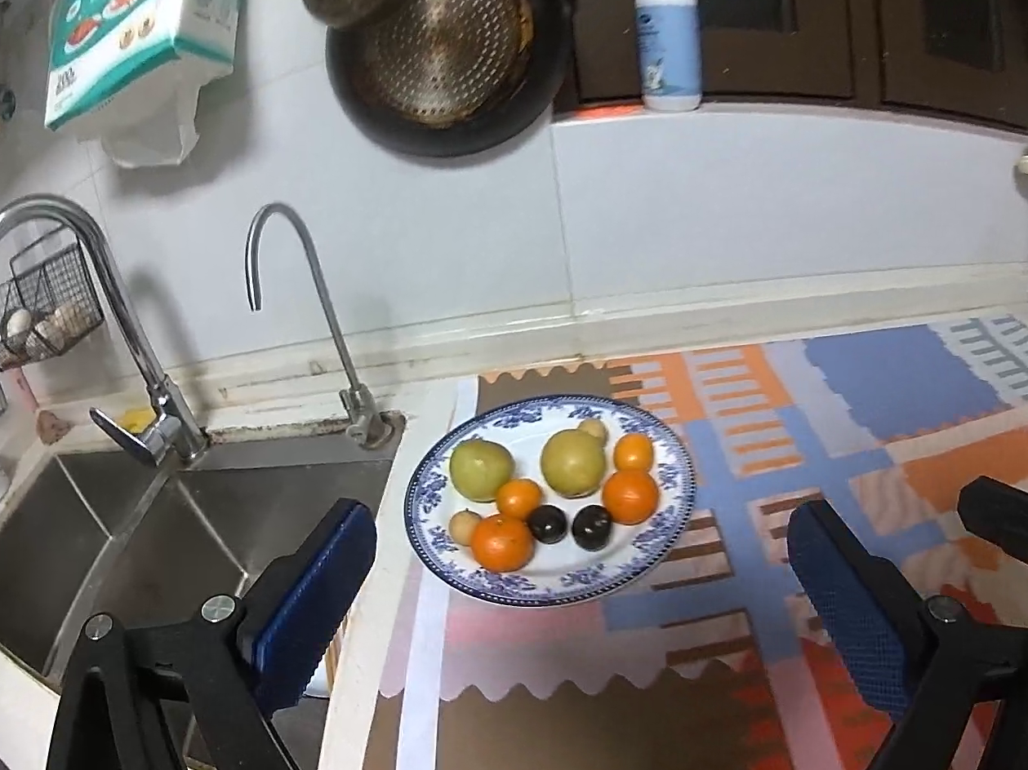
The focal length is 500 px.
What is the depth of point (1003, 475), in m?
0.305
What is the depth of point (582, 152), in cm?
44.8
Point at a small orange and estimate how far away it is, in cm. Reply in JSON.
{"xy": [629, 493], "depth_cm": 32.6}
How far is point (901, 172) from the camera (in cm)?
46.7
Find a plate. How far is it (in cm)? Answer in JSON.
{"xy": [562, 574], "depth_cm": 30.0}
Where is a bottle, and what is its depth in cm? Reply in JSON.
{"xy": [666, 7], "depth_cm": 37.9}
